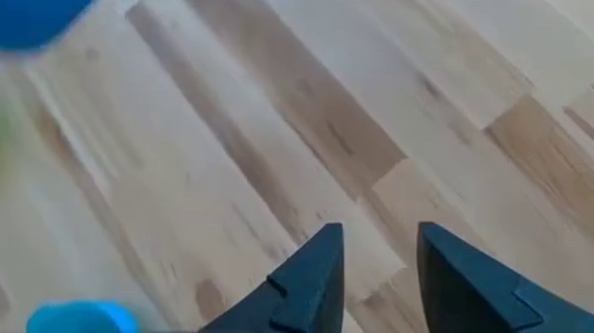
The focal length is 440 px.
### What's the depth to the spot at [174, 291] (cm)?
29.4 cm

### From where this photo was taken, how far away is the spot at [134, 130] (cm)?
33.0 cm

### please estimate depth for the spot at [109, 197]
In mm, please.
323 mm

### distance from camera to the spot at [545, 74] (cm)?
25.9 cm

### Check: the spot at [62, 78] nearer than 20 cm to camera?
no

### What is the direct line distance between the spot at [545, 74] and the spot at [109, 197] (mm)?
301 mm

